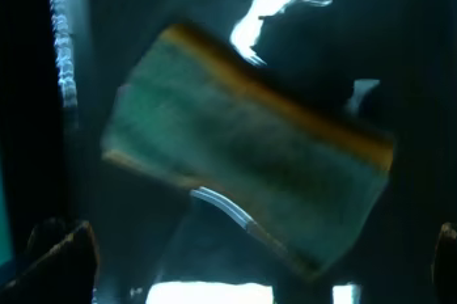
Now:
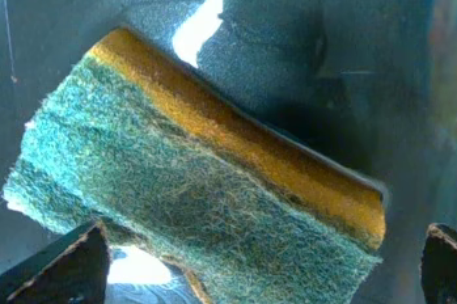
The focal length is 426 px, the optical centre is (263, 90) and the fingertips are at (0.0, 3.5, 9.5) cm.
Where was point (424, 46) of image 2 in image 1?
[423, 23]
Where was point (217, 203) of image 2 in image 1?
[261, 144]
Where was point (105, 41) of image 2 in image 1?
[172, 28]
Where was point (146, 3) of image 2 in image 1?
[200, 2]
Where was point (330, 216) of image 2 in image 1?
[348, 151]
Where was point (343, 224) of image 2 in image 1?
[358, 156]
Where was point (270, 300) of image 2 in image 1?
[305, 214]
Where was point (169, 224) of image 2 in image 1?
[227, 162]
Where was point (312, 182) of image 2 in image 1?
[333, 127]
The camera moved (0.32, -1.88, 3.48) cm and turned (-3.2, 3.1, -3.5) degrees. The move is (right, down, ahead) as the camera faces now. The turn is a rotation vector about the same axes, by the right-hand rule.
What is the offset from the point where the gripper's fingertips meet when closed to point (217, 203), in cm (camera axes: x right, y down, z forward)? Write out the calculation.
Match in image 1: (261, 144)
Lens distortion: small
With the camera's turn undone = (261, 144) rotated by (3.2, -3.1, 3.5) degrees = (235, 119)
Parallax in y = 119 - 203 = -84 px
Pixels from centre = 119 - 90 = 29 px
Depth = (focal length * move down - pixels from centre * move ahead) / parallax = (426 * (-1.88) - 29 * 3.48) / (-84) = (-800.88 - 100.92) / (-84) = -901.8 / (-84) = 10.7 cm
Right of the camera = (x - centre x) * depth / focal length = (217 - 263) * 10.7 / 426 = -1.2 cm
Down from the camera = (y - centre y) * depth / focal length = (203 - 90) * 10.7 / 426 = 2.8 cm
From the fingertips = (right, down, depth) - fingertips = (-1.2, 2.8, 10.7) - (0.0, 3.5, 9.5) = (-1.2, -0.7, 1.2) cm
Would the fingertips close on that exact spot? maybe
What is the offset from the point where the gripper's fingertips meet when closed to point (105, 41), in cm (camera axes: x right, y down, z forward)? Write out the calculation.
Match in image 1: (172, 28)
Lens distortion: small
With the camera's turn undone = (172, 28) rotated by (3.2, -3.1, 3.5) degrees = (151, -4)
Parallax in x = 151 - 105 = 46 px
Pixels from centre = 151 - 263 = -112 px
Depth = (focal length * move right - pixels from centre * move ahead) / parallax = (426 * 0.32 - (-112) * 3.48) / 46 = (136.32 - (-389.76)) / 46 = 526.08 / 46 = 11.4 cm
Right of the camera = (x - centre x) * depth / focal length = (105 - 263) * 11.4 / 426 = -4.2 cm
Down from the camera = (y - centre y) * depth / focal length = (41 - 90) * 11.4 / 426 = -1.3 cm
From the fingertips = (right, down, depth) - fingertips = (-4.2, -1.3, 11.4) - (0.0, 3.5, 9.5) = (-4.2, -4.8, 1.9) cm
Would the fingertips close on that exact spot? no
